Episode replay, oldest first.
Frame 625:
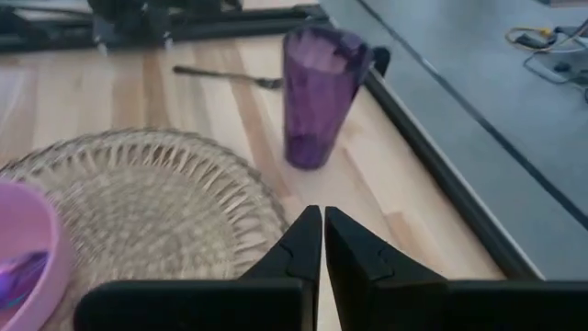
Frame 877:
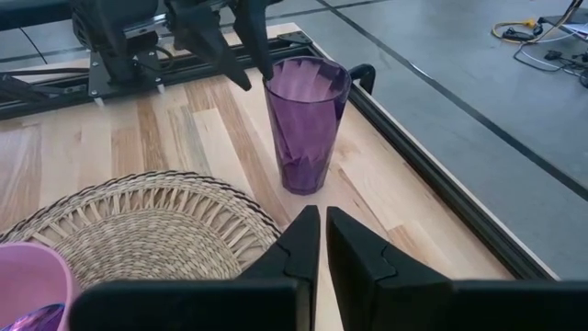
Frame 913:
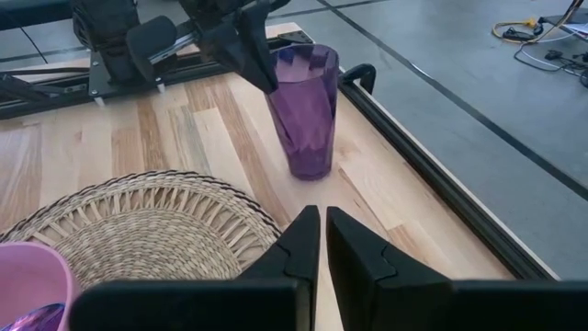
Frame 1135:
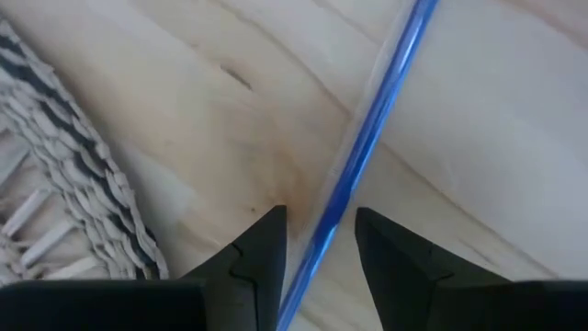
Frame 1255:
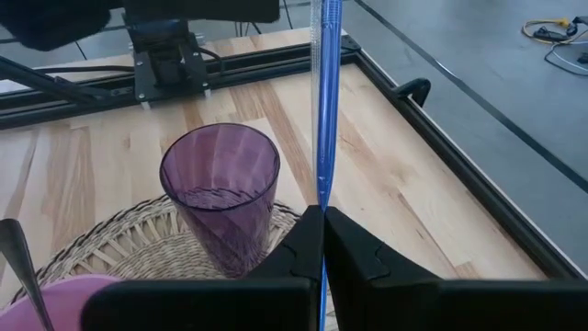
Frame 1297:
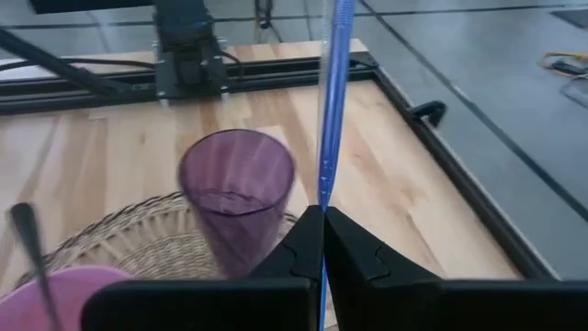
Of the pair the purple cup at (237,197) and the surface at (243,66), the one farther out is the surface at (243,66).
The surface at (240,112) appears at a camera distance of 20.4 in.
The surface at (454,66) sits 96.4 in from the camera.
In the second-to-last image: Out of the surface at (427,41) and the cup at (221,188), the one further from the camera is the surface at (427,41).
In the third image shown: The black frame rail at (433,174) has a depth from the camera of 15.6 in.
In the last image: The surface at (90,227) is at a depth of 13.8 in.
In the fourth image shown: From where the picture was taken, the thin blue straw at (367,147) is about 3.8 in away.
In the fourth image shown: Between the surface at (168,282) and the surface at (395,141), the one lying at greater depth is the surface at (395,141).
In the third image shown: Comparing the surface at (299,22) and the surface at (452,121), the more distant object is the surface at (299,22).
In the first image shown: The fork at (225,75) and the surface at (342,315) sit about 18.5 in from each other.
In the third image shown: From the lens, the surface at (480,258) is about 12.9 in away.
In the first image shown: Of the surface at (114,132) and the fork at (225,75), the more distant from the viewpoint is the fork at (225,75).
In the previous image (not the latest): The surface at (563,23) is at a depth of 105.1 in.
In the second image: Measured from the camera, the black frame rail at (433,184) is 15.5 in away.
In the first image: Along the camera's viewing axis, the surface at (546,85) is 88.5 in out.
